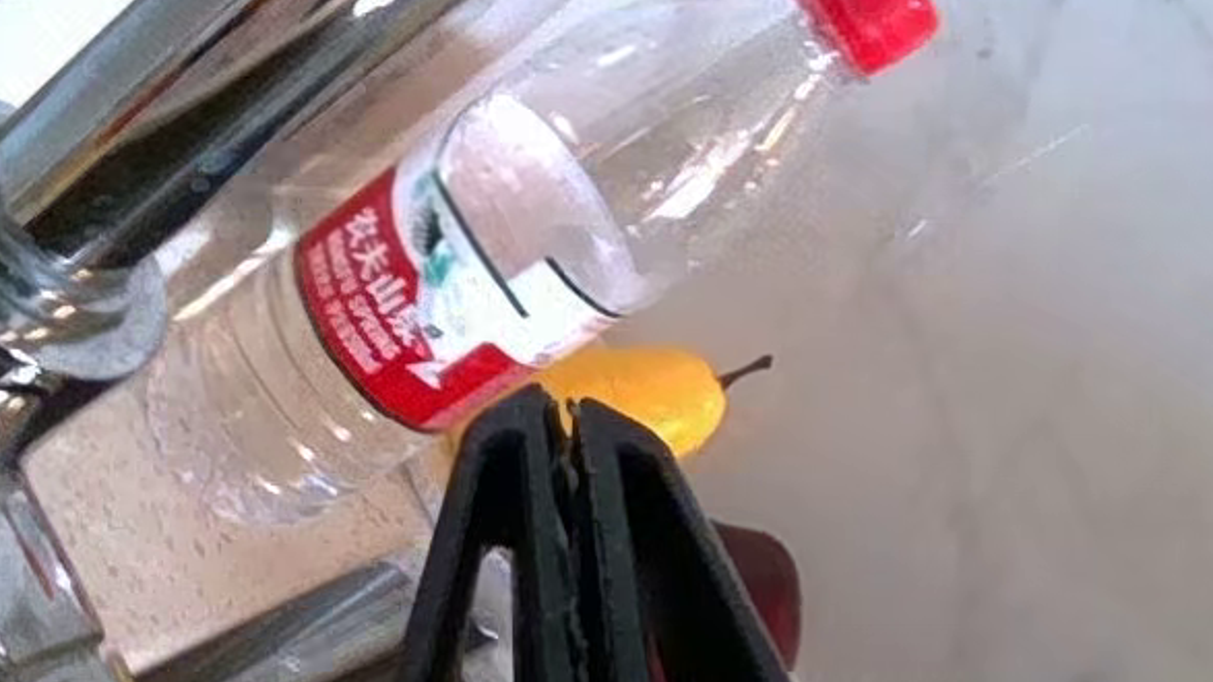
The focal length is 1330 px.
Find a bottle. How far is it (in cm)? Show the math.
Location: (527, 228)
Edges: (467, 106), (611, 321)
Apparent size = sqrt((611 - 467)^2 + (321 - 106)^2) = 259 px
Actual size ≈ 5.8 cm
Distance from the camera = focal length * actual size / apparent size = 1330 * 5.8 / 259 = 29.8 cm
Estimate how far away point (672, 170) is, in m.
0.284
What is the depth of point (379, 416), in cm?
32.0
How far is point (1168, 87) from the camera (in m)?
0.413
